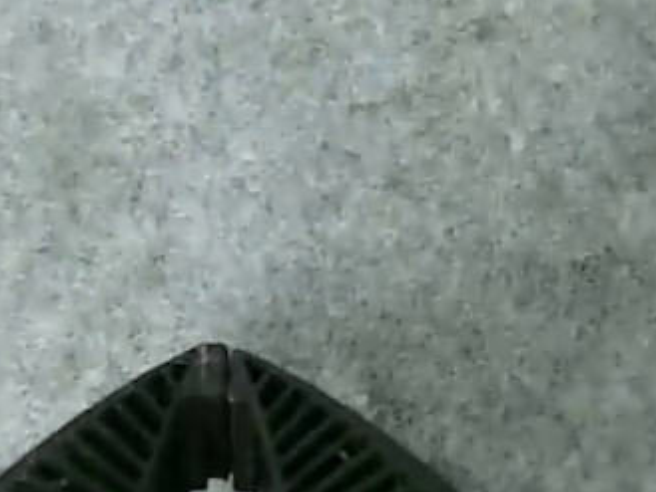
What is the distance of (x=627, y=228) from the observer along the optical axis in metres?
0.13

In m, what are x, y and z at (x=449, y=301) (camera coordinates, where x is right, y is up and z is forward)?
(0.017, -0.008, 0.130)

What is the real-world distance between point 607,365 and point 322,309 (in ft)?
0.13

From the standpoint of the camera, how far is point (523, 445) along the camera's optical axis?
0.13 metres

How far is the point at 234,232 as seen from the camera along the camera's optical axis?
0.13 metres

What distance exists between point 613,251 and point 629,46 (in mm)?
29

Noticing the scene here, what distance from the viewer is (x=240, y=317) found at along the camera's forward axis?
130 millimetres

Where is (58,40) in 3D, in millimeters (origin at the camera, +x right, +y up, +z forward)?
(-41, 31, 135)

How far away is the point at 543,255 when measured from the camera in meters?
0.13

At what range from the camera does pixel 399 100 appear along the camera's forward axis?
132mm

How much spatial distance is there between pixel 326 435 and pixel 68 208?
53 millimetres

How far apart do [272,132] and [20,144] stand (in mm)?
38

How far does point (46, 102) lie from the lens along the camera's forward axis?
134 millimetres

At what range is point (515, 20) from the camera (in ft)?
0.44

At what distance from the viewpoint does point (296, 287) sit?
13.0 centimetres

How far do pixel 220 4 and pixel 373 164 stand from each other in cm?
3.4

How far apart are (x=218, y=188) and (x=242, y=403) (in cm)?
3.4

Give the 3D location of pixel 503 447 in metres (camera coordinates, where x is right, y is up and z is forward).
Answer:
(0.024, -0.027, 0.127)
